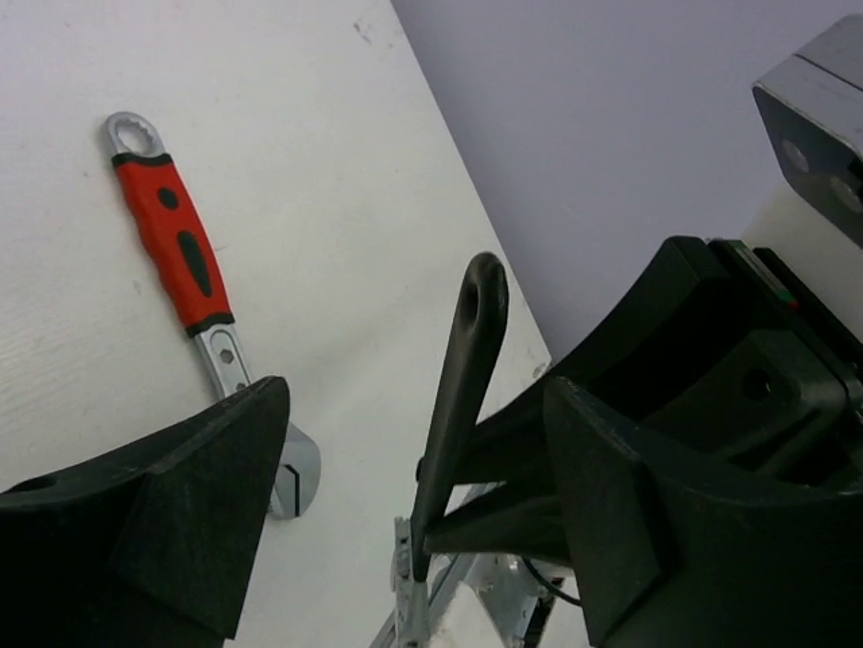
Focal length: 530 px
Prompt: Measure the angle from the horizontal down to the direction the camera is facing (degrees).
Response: 34°

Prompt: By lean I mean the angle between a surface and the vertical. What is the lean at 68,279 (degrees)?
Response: 90°

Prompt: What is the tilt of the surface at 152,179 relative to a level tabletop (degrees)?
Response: 3°

